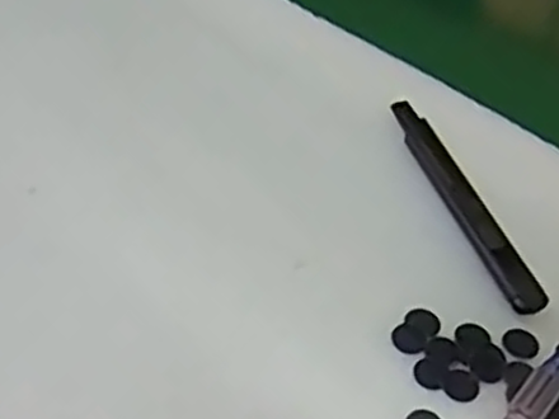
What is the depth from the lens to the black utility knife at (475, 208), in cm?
40.9
